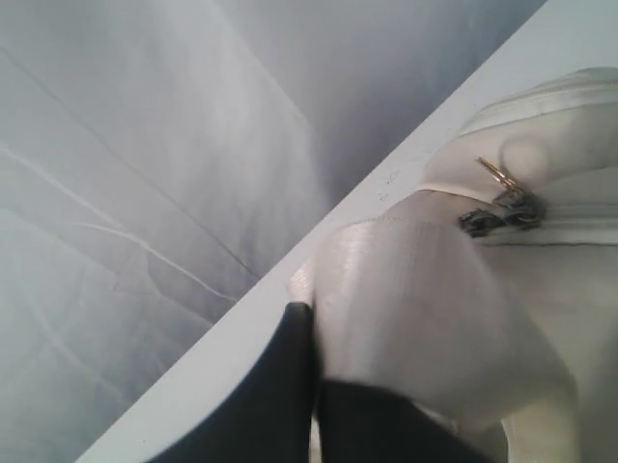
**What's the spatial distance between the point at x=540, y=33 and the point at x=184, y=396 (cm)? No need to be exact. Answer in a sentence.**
Taking depth into account, the point at x=540, y=33 and the point at x=184, y=396 are 55 cm apart.

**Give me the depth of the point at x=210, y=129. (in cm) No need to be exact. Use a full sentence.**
The distance between the camera and the point at x=210, y=129 comes out to 48 cm.

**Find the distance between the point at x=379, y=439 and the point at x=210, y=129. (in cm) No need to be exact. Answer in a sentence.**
Taking depth into account, the point at x=379, y=439 and the point at x=210, y=129 are 44 cm apart.

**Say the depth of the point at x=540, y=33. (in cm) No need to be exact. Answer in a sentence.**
The distance between the lens and the point at x=540, y=33 is 55 cm.

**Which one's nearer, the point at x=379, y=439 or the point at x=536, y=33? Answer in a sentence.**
Of the two, the point at x=379, y=439 and the point at x=536, y=33, the one nearest the camera is the point at x=379, y=439.

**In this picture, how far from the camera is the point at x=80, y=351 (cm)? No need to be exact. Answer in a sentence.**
The distance from the camera to the point at x=80, y=351 is 53 cm.

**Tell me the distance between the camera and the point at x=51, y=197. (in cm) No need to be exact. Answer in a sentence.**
The point at x=51, y=197 lies at roughly 43 cm from the camera.

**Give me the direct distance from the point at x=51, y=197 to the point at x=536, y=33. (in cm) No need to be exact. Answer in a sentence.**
The real-world distance between the point at x=51, y=197 and the point at x=536, y=33 is approximately 54 cm.

